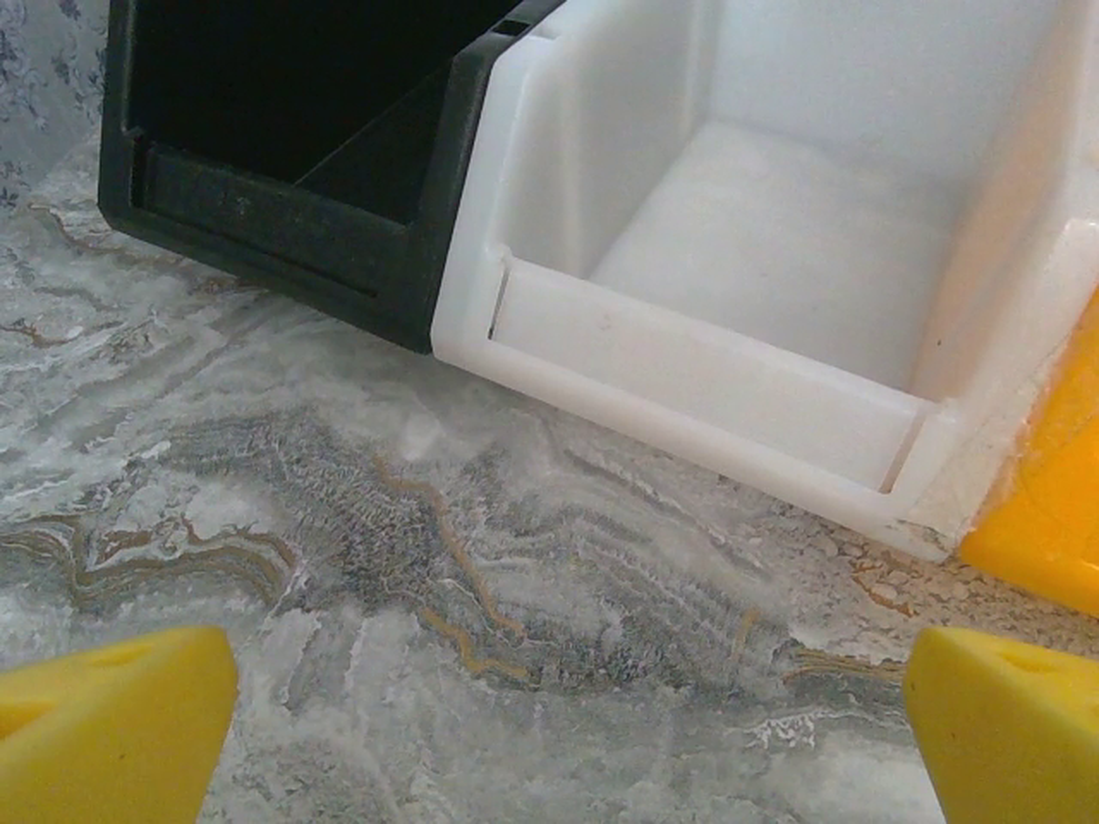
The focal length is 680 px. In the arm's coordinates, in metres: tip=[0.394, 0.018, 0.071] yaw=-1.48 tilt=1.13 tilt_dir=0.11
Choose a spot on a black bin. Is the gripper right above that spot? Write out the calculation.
Black bin: pixel (287, 138)
Spot straight below the gripper: (574, 756)
Gap right in the picture ≈ -0.102 m
Gap up in the picture ≈ 0.198 m
Picture right, in the arm's axes = (cos(yaw), sin(yaw)) = (cos(-1.48), sin(-1.48)) = (0.091, -0.996)
Picture up, in the arm's axes = (-sin(yaw), cos(yaw)) = (0.996, 0.091)
Move = gap right × picture right + gap up × picture up = -0.102 × (0.091, -0.996) + 0.198 × (0.996, 0.091) = (0.188, 0.120) m
Goal = tip + move = (0.394, 0.018) + (0.188, 0.120) = (0.582, 0.138) m
Distance to move = √(0.188² + 0.120²) = 0.223 m
Lined up (within 0.02 m)? 0.223 ≥ 0.02, so no
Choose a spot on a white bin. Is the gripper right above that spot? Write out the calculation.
White bin: pixel (780, 239)
Spot straight below the gripper: (574, 756)
Gap right in the picture ≈ 0.071 m
Gap up in the picture ≈ 0.158 m
Picture right, in the arm's axes = (cos(yaw), sin(yaw)) = (cos(-1.48), sin(-1.48)) = (0.091, -0.996)
Picture up, in the arm's axes = (-sin(yaw), cos(yaw)) = (0.996, 0.091)
Move = gap right × picture right + gap up × picture up = 0.071 × (0.091, -0.996) + 0.158 × (0.996, 0.091) = (0.164, -0.056) m
Goal = tip + move = (0.394, 0.018) + (0.164, -0.056) = (0.558, -0.038) m
Distance to move = √(0.164² + (-0.056)²) = 0.173 m
Lined up (within 0.02 m)? 0.173 ≥ 0.02, so no
